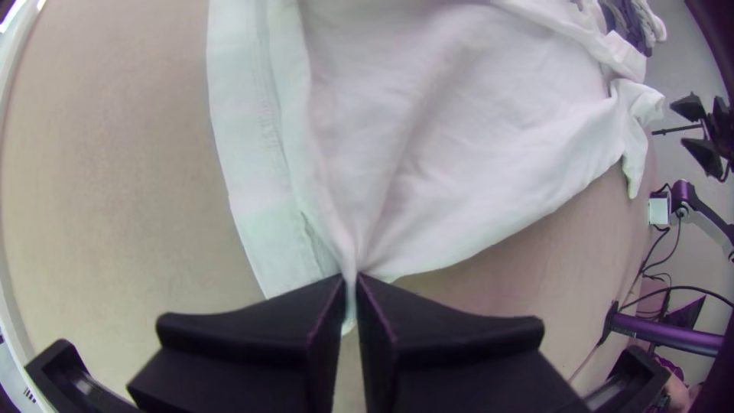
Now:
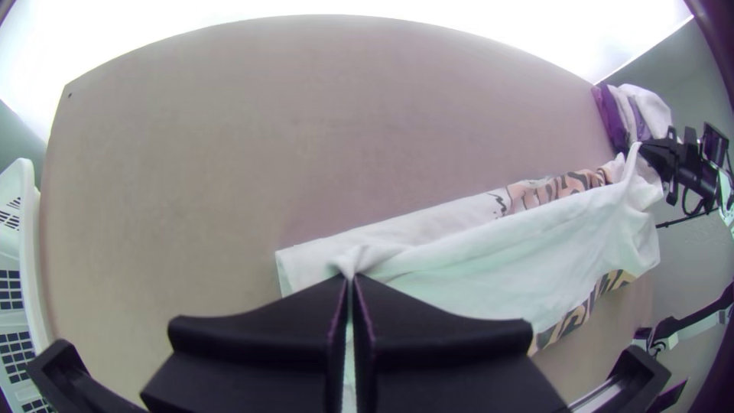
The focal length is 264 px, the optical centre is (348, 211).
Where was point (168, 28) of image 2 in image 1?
out of view
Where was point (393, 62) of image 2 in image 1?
out of view
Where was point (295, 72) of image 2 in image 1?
out of view
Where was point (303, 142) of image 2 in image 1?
out of view
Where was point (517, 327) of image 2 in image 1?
on the gripper
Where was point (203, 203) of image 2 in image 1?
out of view
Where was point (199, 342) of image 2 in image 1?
on the gripper
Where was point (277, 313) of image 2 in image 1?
on the gripper
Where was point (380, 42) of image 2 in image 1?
out of view
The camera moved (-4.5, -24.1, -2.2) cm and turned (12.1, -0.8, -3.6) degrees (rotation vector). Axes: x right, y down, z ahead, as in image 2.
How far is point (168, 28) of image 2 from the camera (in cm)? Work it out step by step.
Match in image 1: out of view, so can't triangulate
Estimated depth ≈ 17.9 cm
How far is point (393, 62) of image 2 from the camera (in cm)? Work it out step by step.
Match in image 1: out of view, so can't triangulate
Estimated depth ≈ 22.3 cm
